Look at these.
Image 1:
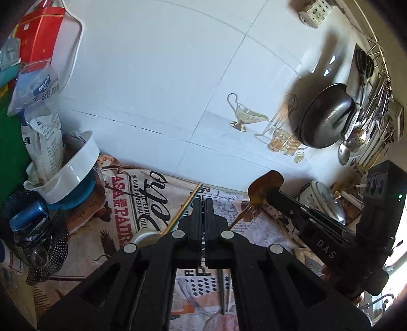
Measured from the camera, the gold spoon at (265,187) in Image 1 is 6.6 inches away.
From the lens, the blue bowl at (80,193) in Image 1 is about 10.2 inches away.
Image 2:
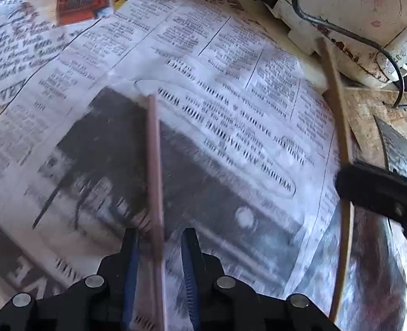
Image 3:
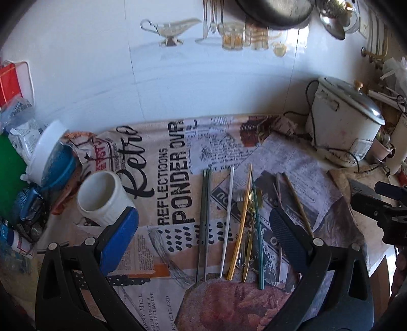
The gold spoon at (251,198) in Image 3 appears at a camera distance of 11.6 inches.
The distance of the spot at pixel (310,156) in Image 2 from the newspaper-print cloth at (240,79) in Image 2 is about 3.2 inches.
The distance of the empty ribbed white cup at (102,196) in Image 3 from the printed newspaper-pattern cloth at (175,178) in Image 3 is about 6.3 inches.
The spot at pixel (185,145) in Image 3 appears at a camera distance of 16.1 inches.
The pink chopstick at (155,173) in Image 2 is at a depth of 5.2 inches.
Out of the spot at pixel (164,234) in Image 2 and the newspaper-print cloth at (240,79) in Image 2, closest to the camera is the spot at pixel (164,234) in Image 2.
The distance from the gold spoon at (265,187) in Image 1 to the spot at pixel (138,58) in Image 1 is 12.4 inches.
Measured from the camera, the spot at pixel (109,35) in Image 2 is 6.4 inches away.
